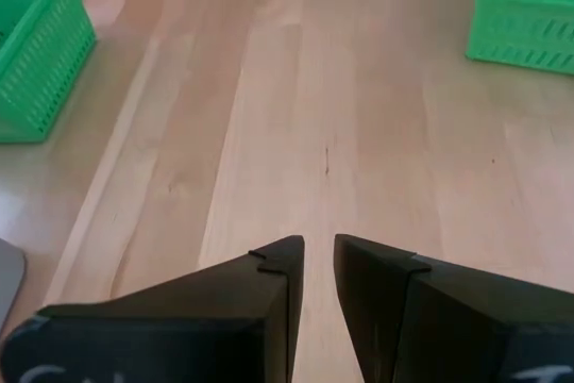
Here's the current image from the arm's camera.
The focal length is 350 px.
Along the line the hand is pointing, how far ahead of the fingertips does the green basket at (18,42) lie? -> 0.164 meters
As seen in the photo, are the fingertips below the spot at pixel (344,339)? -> no
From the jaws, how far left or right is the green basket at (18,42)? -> 0.199 meters left
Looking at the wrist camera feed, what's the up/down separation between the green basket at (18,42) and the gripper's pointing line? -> 0.075 meters up
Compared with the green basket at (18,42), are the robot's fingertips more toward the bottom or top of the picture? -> bottom
